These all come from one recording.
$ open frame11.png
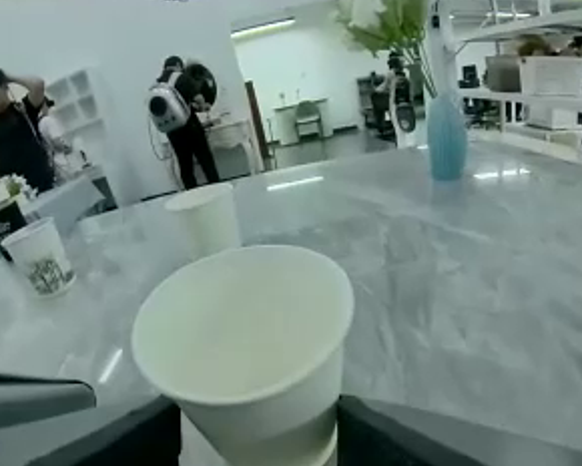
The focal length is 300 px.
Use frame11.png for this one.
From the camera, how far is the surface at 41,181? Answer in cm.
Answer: 155 centimetres
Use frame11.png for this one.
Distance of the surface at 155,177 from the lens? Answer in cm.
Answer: 356 centimetres
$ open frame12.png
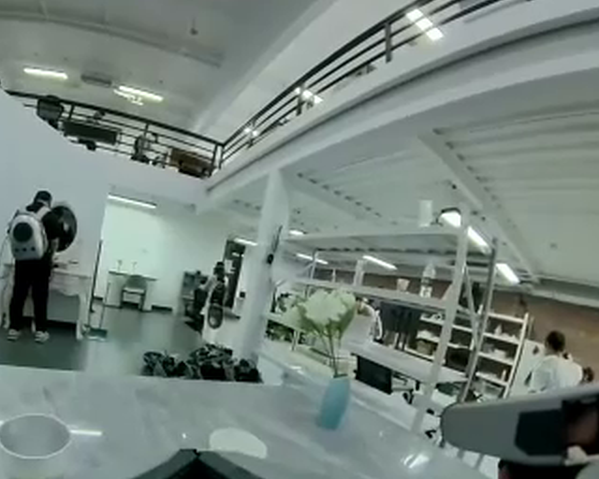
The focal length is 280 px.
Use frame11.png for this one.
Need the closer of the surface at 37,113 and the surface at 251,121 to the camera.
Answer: the surface at 37,113
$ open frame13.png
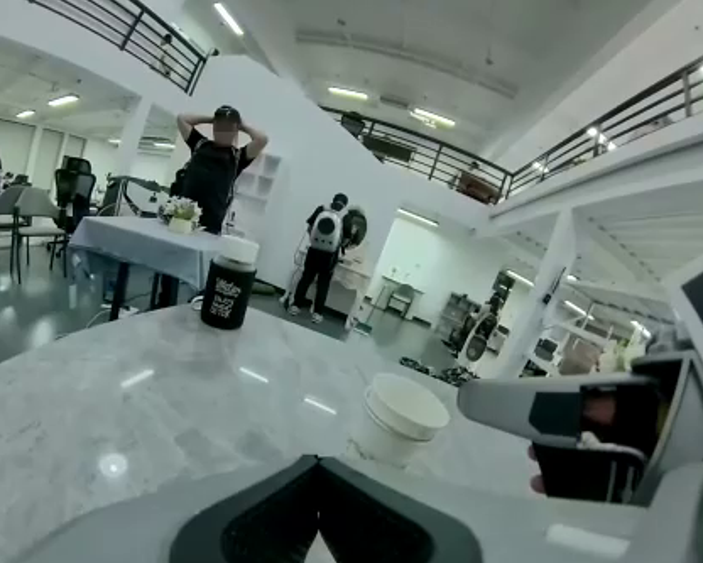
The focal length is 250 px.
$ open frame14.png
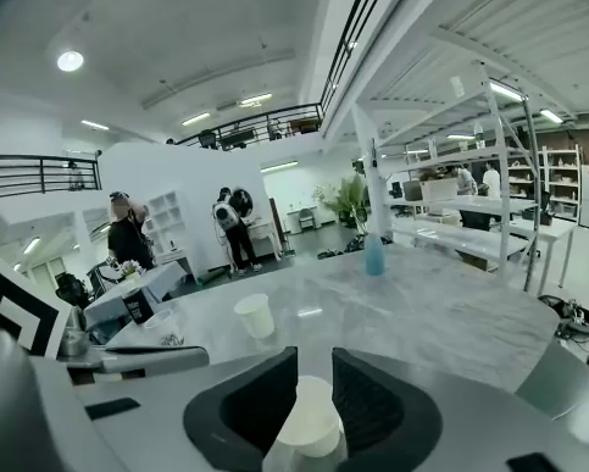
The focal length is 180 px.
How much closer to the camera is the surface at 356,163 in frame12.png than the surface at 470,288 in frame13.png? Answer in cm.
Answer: 199 centimetres
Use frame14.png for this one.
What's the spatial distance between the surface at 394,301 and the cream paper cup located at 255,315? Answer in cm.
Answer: 29 centimetres
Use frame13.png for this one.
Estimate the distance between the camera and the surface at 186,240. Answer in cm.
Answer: 105 centimetres
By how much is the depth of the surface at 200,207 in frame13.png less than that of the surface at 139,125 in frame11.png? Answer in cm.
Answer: 175 centimetres
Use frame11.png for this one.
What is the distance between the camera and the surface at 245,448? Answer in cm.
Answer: 8 centimetres
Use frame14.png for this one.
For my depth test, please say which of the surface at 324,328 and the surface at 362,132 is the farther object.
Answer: the surface at 362,132
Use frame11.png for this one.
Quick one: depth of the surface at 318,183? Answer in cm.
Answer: 51 centimetres
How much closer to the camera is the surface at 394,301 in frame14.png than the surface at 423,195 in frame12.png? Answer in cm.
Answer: 362 centimetres
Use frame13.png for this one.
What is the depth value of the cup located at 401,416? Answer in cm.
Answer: 17 centimetres
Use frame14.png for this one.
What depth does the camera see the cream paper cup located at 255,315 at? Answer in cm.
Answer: 33 centimetres
